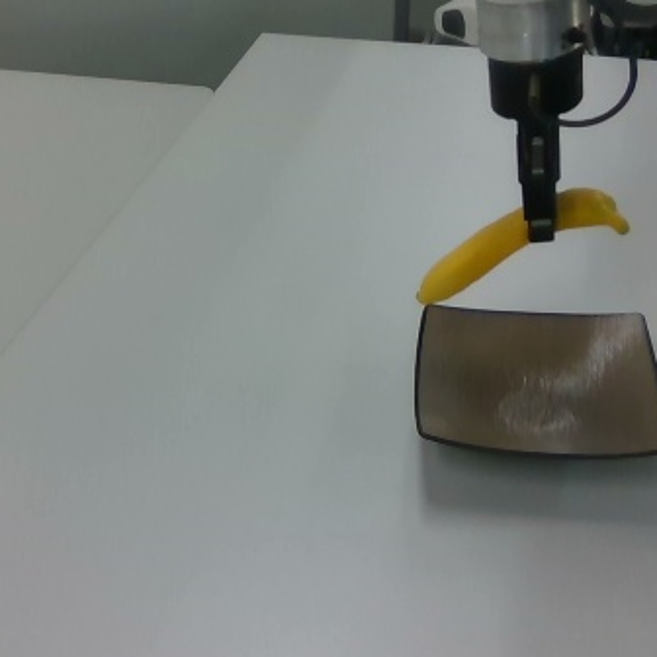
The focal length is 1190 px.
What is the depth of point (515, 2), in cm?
93.0
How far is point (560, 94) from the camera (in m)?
0.971
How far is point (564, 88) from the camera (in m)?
0.970
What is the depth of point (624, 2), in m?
0.820
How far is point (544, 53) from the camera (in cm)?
94.2
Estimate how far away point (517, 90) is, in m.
0.974
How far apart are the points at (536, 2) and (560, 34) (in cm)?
3.3
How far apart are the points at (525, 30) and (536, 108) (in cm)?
7.1
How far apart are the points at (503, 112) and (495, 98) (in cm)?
1.3
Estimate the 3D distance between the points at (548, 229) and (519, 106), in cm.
12.6
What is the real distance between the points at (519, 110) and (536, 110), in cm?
1.4
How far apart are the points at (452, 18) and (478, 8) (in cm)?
4.6
